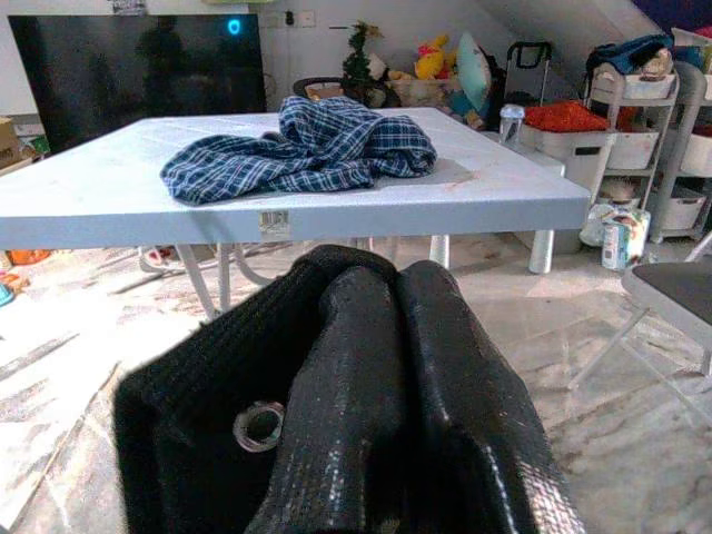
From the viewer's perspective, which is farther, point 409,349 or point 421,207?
point 421,207

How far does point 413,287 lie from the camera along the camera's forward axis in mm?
90

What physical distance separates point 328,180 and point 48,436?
1106 millimetres

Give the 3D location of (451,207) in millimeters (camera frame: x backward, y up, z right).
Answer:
(-527, 63, 113)

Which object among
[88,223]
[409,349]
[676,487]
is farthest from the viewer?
[676,487]

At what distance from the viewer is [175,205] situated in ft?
1.653

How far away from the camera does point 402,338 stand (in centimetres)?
7.5

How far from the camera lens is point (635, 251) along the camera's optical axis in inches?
72.46

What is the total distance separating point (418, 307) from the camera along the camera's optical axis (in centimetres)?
8.1

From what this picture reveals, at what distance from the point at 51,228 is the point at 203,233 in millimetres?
161

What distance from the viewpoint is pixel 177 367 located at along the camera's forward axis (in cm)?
7.1

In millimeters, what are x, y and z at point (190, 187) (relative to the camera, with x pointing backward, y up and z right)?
(-507, 83, -184)

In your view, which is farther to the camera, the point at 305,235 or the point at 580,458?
the point at 580,458

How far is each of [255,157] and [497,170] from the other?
13.42 inches

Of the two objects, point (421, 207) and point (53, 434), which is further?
point (53, 434)

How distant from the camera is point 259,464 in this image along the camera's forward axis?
2.79 inches

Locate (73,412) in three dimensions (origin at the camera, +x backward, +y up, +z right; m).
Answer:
(-1.221, -0.410, -0.761)

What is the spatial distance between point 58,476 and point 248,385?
49.98 inches

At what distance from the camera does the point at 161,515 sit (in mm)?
68

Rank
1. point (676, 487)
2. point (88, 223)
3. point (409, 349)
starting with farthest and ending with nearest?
point (676, 487) → point (88, 223) → point (409, 349)

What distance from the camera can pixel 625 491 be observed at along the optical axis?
983 millimetres

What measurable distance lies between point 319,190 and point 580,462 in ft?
3.093

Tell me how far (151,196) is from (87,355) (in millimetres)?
1153
